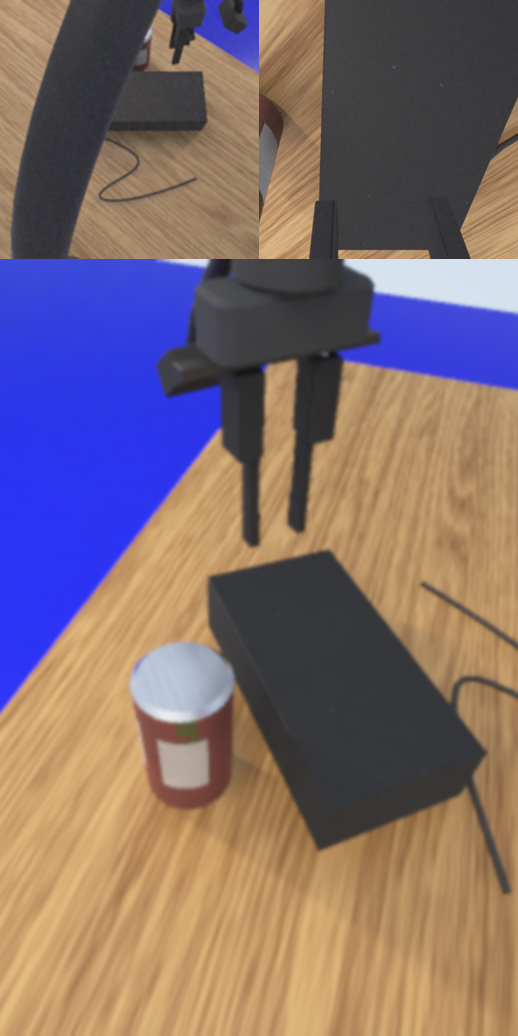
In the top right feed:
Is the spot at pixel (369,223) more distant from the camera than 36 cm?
nope

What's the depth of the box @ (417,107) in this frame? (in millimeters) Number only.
198

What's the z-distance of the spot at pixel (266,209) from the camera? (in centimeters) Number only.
32.2

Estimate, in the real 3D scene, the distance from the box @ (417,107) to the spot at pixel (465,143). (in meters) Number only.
0.048

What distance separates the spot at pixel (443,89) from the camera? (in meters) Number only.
0.193

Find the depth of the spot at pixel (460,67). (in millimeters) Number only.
187

